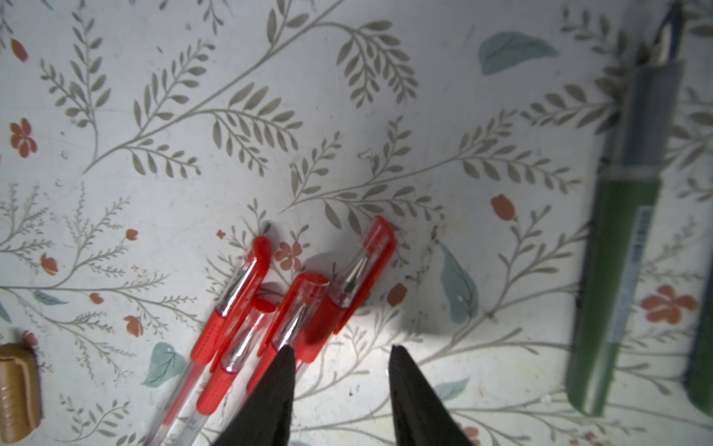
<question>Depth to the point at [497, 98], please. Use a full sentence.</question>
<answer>The z-distance from the camera to the point at [497, 98] is 8.5 centimeters.</answer>
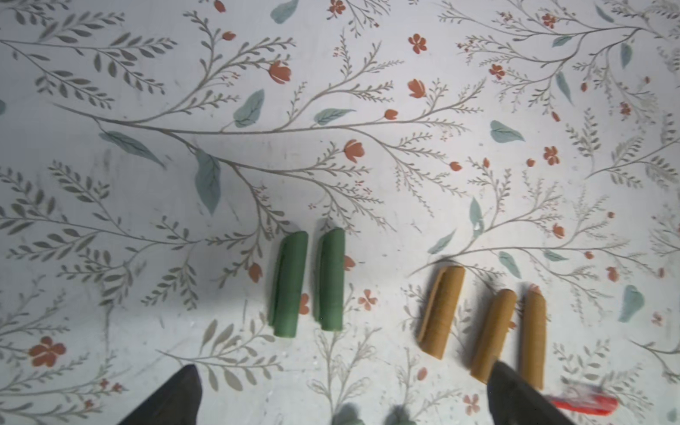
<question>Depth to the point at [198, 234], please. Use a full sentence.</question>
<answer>The z-distance from the camera to the point at [198, 234] is 17.5 centimeters.</answer>
